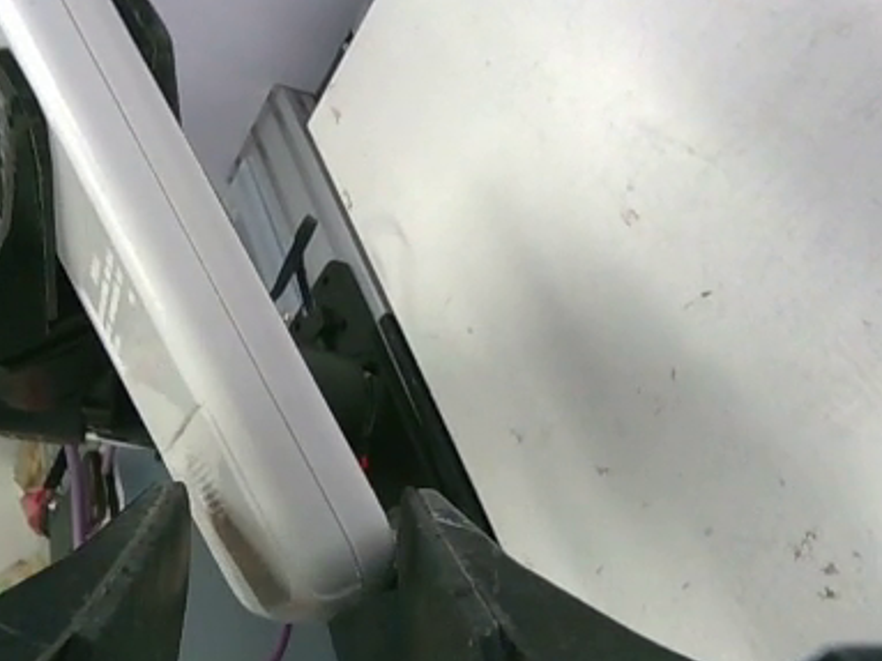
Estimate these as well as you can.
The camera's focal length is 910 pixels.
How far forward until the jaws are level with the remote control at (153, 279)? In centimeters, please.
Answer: Approximately 1 cm.
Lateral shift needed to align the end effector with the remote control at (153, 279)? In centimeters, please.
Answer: 2 cm to the left.
